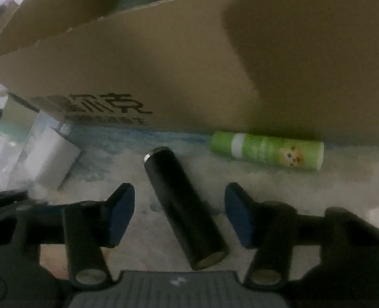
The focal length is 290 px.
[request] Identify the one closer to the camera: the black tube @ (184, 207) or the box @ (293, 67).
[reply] The box.
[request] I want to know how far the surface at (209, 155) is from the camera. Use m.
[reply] 0.191 metres.
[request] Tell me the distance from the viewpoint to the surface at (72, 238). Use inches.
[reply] 2.9 inches.
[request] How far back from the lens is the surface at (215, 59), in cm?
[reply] 11.0 centimetres.
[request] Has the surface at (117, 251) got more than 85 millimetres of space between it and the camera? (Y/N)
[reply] Y.
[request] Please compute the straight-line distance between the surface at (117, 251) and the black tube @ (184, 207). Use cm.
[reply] 7.5 centimetres.
